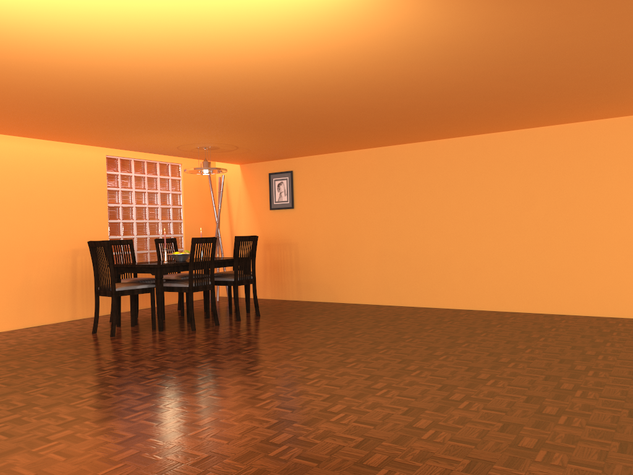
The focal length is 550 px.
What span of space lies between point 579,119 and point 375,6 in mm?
3207

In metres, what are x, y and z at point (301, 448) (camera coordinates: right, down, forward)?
(-0.05, 0.79, 2.06)

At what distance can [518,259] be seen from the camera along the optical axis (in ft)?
16.9

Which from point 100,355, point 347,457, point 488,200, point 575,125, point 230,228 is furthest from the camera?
point 230,228

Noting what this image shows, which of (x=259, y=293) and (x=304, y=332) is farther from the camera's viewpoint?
(x=259, y=293)

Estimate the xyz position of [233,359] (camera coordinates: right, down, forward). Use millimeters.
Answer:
(-545, 796, 3592)

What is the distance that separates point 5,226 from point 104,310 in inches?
53.0

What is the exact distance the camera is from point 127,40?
251cm

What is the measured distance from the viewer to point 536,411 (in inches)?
94.2

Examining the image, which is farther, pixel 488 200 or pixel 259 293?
pixel 259 293

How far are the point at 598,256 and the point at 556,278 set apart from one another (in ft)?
1.33

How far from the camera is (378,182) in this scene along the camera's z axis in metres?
5.96

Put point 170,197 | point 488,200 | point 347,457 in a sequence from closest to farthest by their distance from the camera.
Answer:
point 347,457 < point 488,200 < point 170,197

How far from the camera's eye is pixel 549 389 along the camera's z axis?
270 cm

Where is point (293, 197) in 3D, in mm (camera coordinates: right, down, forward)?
(-272, -480, 6598)

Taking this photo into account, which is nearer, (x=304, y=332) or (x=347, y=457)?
(x=347, y=457)

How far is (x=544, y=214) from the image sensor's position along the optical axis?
16.5ft

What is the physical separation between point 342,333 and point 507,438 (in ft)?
7.63

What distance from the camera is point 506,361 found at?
10.8 feet

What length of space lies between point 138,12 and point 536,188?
3.99m

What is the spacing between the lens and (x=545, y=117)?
4.60 m

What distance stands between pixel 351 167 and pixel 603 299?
284 cm

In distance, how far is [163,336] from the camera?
4.47 meters
